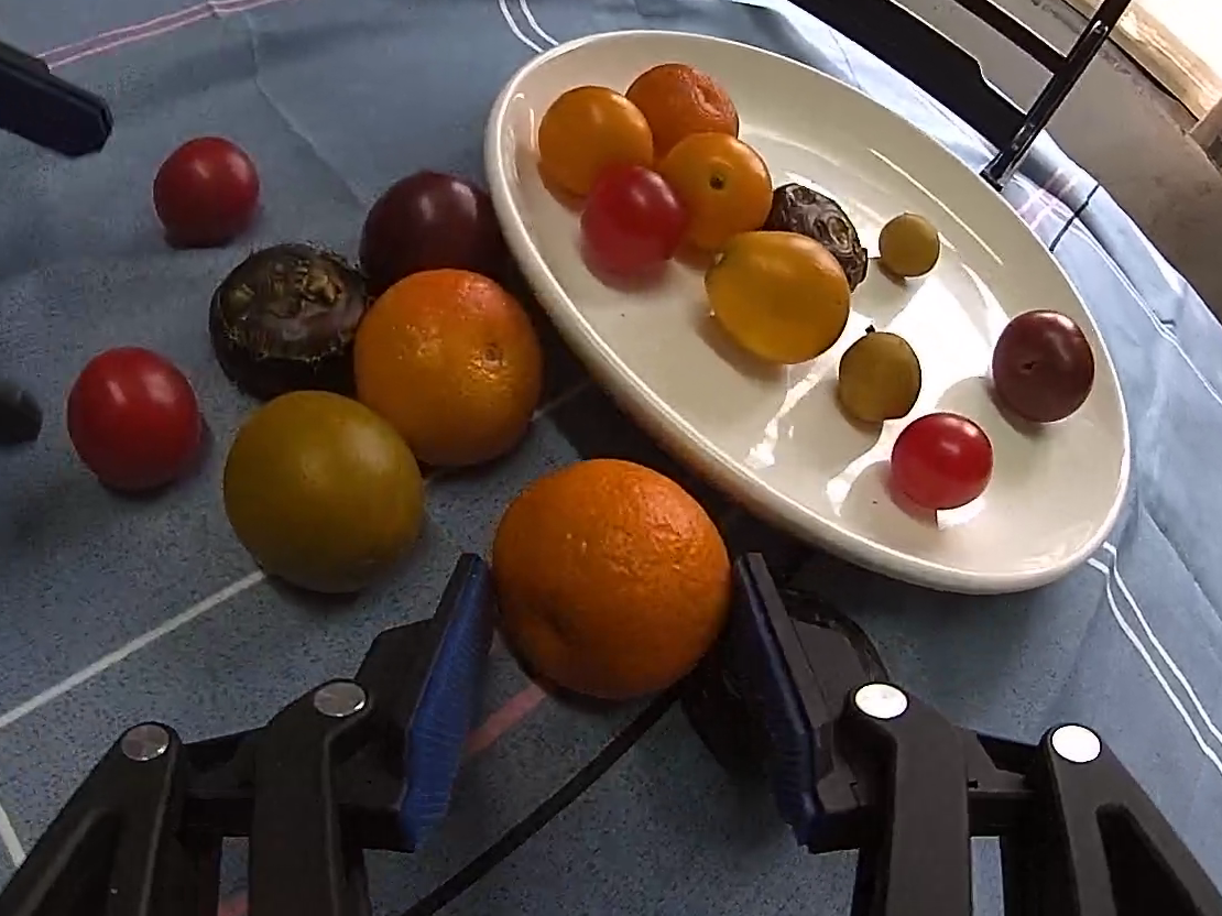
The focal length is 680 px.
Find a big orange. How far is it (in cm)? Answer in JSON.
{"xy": [678, 100], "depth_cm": 21.5}
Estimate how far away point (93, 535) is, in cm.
11.0
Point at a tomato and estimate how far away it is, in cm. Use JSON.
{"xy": [134, 423], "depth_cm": 10.8}
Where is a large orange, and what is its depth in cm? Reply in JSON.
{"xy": [611, 567], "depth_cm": 10.7}
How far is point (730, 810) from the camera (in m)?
0.12
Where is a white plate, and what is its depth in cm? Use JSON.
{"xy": [771, 433], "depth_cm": 18.1}
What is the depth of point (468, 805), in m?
0.11
